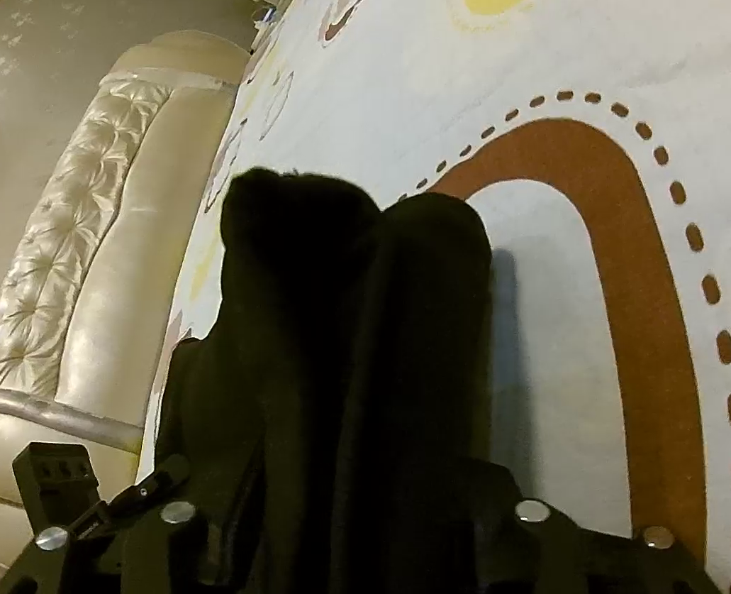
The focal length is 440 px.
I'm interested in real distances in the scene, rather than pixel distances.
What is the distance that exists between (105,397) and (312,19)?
963mm

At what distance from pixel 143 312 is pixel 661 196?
1.190m

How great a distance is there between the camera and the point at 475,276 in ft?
0.374

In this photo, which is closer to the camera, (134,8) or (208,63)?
(208,63)

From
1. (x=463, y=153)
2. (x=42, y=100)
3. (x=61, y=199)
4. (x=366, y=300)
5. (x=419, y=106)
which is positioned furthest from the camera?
(x=42, y=100)

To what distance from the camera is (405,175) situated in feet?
0.641

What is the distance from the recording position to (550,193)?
117 mm

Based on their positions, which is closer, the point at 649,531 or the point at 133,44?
the point at 649,531

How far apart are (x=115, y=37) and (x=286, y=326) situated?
249.1 cm

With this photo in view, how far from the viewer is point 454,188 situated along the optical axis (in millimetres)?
160

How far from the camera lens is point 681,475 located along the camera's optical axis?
0.063 metres

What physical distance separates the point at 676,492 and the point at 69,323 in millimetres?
1272

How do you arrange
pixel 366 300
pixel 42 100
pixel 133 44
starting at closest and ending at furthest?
pixel 366 300
pixel 42 100
pixel 133 44

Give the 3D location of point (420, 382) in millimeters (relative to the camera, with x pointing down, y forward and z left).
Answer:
(18, 92, -12)

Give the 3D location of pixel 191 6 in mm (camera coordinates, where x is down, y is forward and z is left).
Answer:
(-1736, 2020, 1011)

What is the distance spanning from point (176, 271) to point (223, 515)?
1.200 meters

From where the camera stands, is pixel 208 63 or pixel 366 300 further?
pixel 208 63

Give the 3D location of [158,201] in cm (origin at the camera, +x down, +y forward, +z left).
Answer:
(-30.0, 121.4, 63.2)

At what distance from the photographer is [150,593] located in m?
0.050

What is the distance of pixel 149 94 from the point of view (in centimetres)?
138.5

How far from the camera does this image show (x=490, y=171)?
0.469ft

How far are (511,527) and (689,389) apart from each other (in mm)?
45

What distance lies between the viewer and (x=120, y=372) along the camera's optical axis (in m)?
0.976
